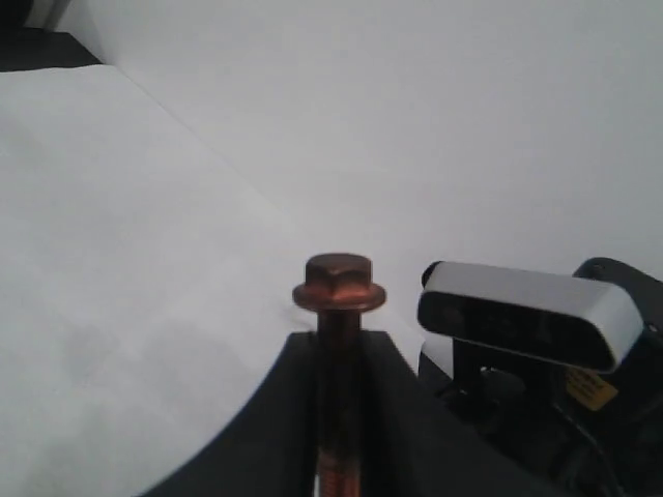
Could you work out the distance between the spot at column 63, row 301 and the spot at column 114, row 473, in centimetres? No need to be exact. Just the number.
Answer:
14
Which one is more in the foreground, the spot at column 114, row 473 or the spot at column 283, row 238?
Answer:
spot at column 114, row 473
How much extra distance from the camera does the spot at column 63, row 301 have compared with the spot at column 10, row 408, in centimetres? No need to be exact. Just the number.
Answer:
8
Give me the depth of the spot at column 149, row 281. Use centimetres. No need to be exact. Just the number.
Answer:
46
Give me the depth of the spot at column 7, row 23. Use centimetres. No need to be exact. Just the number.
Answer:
66
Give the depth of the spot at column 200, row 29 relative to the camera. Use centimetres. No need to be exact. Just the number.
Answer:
66
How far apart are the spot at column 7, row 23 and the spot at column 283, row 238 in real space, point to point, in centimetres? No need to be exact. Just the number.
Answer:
44
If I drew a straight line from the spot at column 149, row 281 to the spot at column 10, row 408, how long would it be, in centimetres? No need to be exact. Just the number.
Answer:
16
